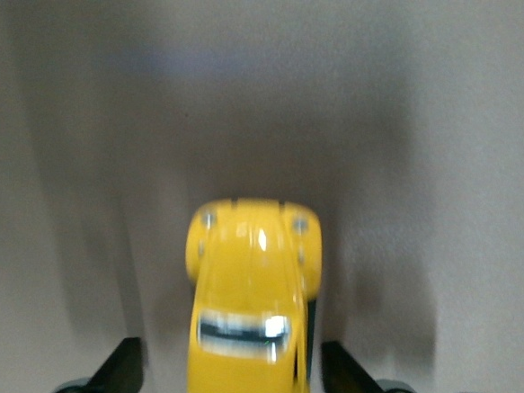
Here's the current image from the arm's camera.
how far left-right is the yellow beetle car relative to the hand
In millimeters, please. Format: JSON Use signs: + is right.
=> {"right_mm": 9}
